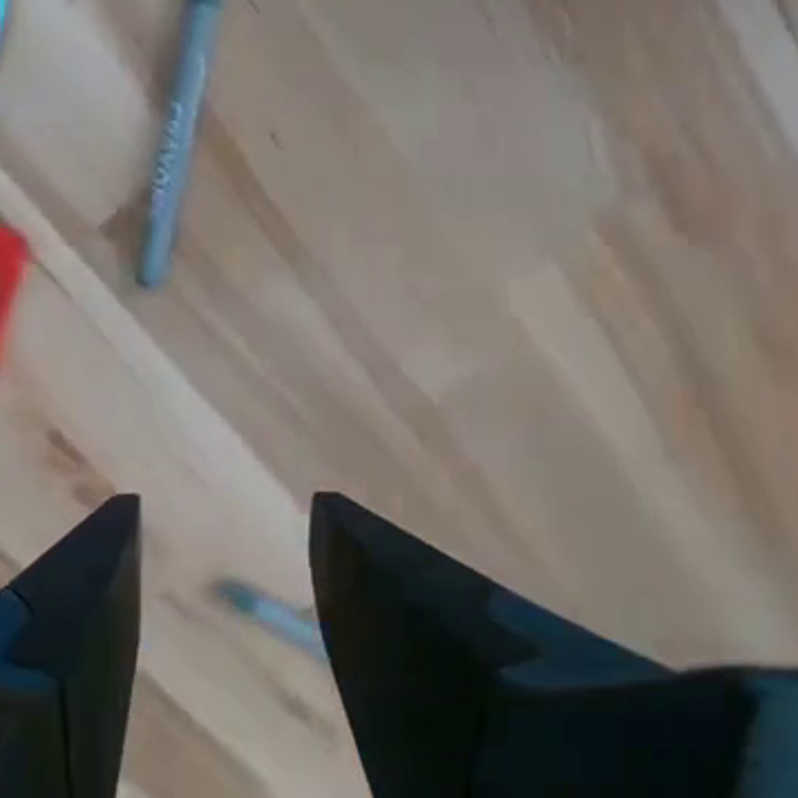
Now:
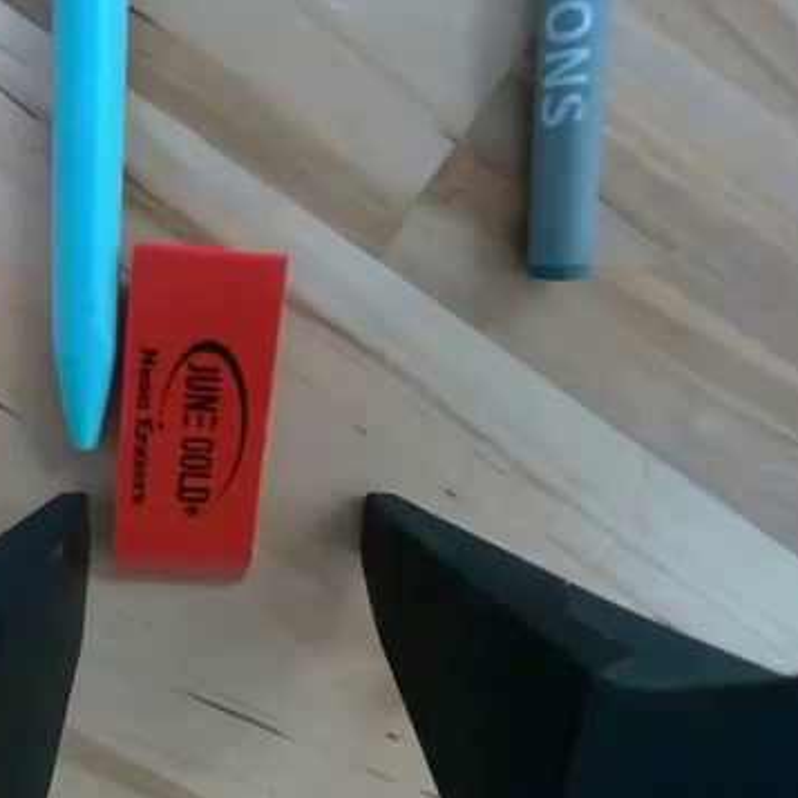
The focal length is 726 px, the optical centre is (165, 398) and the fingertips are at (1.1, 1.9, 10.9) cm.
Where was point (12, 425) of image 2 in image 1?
out of view
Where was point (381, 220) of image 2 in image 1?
[77, 232]
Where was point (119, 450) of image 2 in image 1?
out of view
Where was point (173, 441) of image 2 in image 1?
out of view
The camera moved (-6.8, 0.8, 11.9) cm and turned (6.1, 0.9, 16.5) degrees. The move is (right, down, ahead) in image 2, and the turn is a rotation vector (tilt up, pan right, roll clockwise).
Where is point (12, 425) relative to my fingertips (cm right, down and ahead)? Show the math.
Same point in image 1: out of view, so can't triangulate
Depth ≈ 10.6 cm
Right of the camera = (x - centre x) · depth / focal length = (12 - 165) · 10.6 / 726 = -2.2 cm
Down from the camera = (y - centre y) · depth / focal length = (425 - 398) · 10.6 / 726 = 0.4 cm
From the fingertips = (right, down, depth) - fingertips = (-2.2, 0.4, 10.6) - (1.1, 1.9, 10.9) = (-3.3, -1.5, -0.3) cm
Between the fingers? maybe
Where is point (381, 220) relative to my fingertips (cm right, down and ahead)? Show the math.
Same point in image 1: (77, 232)
Lens distortion: small
With the camera's turn undone = (77, 232) rotated by (-6.1, -0.9, -16.5) degrees = (35, 343)
Shift in x = 35 - 381 = -346 px
Pixels from centre = 35 - 165 = -130 px
Depth = (focal length · move right - pixels from centre · move ahead) / shift = (726 · (-6.8) - (-130) · 11.9) / (-346) = (-4936.8 - (-1547)) / (-346) = -3389.8 / (-346) = 9.8 cm
Right of the camera = (x - centre x) · depth / focal length = (381 - 165) · 9.8 / 726 = 2.9 cm
Down from the camera = (y - centre y) · depth / focal length = (220 - 398) · 9.8 / 726 = -2.4 cm
From the fingertips = (right, down, depth) - fingertips = (2.9, -2.4, 9.8) - (1.1, 1.9, 10.9) = (1.8, -4.3, -1.1) cm
Between the fingers? no
